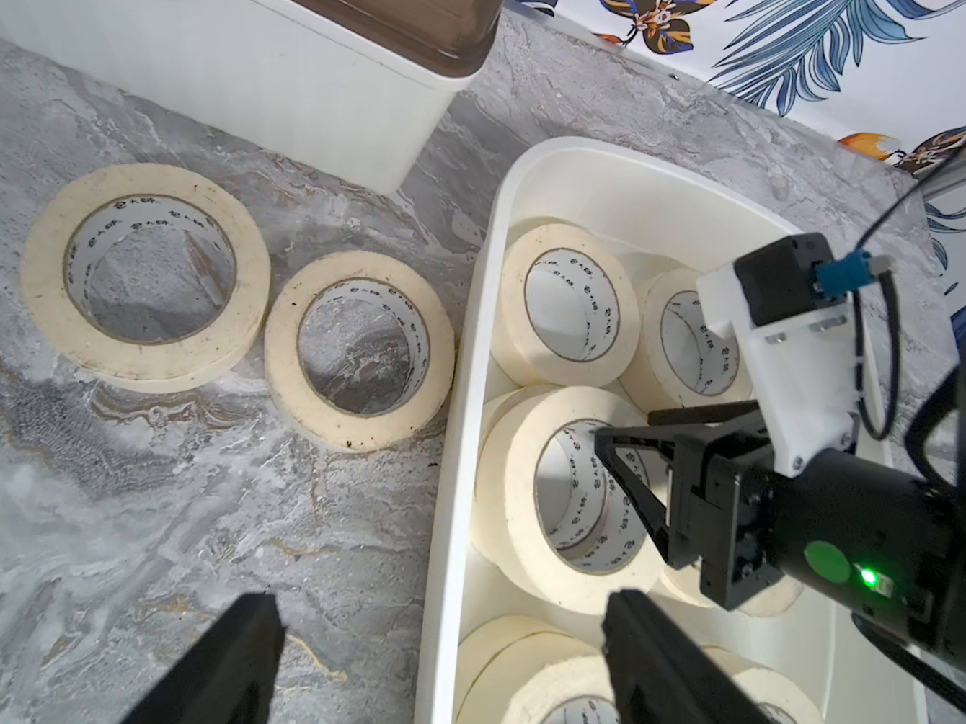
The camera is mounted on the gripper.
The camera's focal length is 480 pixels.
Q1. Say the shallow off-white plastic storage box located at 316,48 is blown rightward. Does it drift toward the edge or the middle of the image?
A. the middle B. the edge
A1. A

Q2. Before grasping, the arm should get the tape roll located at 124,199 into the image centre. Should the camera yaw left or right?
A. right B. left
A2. B

